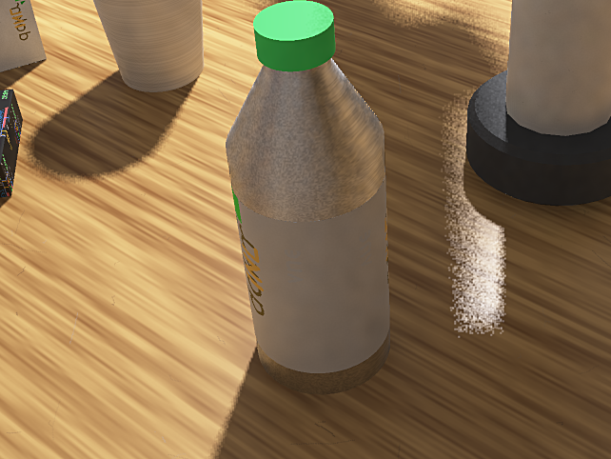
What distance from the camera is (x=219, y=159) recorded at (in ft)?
1.980

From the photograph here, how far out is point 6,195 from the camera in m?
0.590

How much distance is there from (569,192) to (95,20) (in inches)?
15.68

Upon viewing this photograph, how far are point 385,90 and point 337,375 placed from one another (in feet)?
0.835

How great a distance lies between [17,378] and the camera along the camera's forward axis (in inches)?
18.85

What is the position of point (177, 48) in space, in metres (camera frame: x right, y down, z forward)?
(-0.084, -0.119, 0.648)

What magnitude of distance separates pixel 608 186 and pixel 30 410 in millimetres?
321

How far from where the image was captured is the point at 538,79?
52.0 cm

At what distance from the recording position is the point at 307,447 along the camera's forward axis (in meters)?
0.435

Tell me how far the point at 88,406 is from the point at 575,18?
30.1cm

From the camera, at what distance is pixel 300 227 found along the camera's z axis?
1.282 feet

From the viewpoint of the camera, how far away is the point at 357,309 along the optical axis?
0.427m

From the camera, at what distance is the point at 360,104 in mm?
388

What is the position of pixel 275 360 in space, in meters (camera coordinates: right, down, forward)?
(-0.014, 0.060, 0.454)

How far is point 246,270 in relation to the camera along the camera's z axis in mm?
434

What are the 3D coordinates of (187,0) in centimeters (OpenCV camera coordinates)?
(-7.5, -14.7, 63.2)
